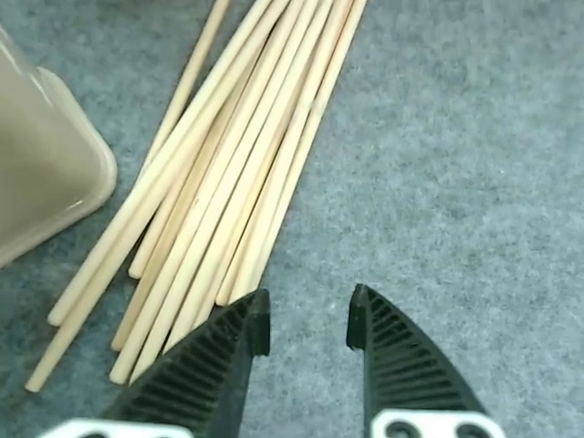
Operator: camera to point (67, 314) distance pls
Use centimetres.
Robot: 15.7 centimetres
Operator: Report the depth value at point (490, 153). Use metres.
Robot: 0.187 metres
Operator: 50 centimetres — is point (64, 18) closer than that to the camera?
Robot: Yes
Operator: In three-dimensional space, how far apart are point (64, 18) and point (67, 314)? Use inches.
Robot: 5.3 inches
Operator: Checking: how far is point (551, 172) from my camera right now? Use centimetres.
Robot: 18.7 centimetres
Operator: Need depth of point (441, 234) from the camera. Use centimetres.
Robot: 17.6 centimetres
